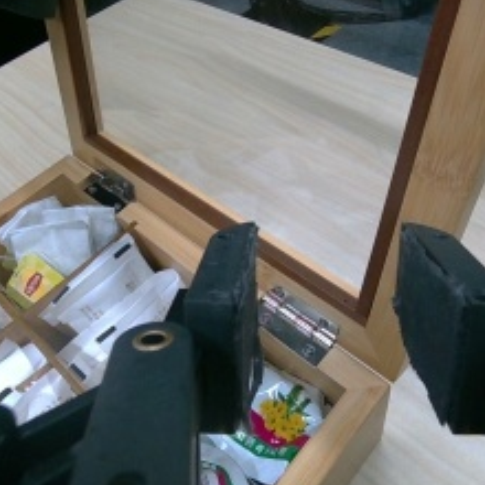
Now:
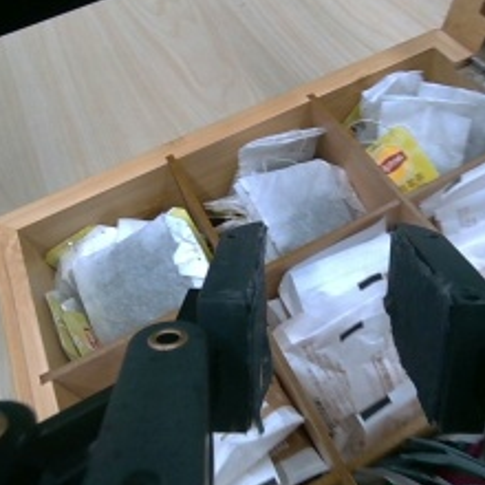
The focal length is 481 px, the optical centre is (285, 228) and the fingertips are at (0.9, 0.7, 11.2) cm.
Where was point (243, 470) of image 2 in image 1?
out of view
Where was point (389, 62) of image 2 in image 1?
[23, 198]
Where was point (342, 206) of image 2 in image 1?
out of view
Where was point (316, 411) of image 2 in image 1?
out of view
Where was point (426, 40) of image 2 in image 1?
[57, 169]
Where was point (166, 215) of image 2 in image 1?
out of view
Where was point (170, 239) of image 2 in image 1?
out of view
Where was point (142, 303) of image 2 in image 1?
out of view
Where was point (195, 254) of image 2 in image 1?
out of view
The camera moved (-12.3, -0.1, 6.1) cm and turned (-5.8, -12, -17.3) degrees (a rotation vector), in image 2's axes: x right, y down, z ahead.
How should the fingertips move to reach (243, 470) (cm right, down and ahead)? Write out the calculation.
In image 1: out of view, so can't triangulate
Depth ≈ 14.7 cm
Right of the camera = (x - centre x) × depth / focal length = (243 - 285) × 14.7 / 481 = -1.3 cm
Down from the camera = (y - centre y) × depth / focal length = (470 - 228) × 14.7 / 481 = 7.4 cm
From the fingertips = (right, down, depth) - fingertips = (-1.3, 7.4, 14.7) - (0.9, 0.7, 11.2) = (-2.2, 6.7, 3.5) cm
Between the fingers? no
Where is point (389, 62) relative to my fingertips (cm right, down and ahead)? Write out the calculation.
In image 1: (23, 198)
Lens distortion: small
Corrected for the turn = (23, 198) rotated by (5.8, 12, 17.3) degrees = (163, 96)
Shift in x = 163 - 389 = -226 px
Pixels from centre = 163 - 285 = -122 px
Depth = (focal length × move right - pixels from centre × move ahead) / shift = (481 × (-12.3) - (-122) × 6.1) / (-226) = (-5916.3 - (-744.2)) / (-226) = -5172.1 / (-226) = 22.9 cm
Right of the camera = (x - centre x) × depth / focal length = (389 - 285) × 22.9 / 481 = 5.0 cm
Down from the camera = (y - centre y) × depth / focal length = (62 - 228) × 22.9 / 481 = -7.9 cm
From the fingertips = (right, down, depth) - fingertips = (5.0, -7.9, 22.9) - (0.9, 0.7, 11.2) = (4.1, -8.6, 11.7) cm
Between the fingers? no
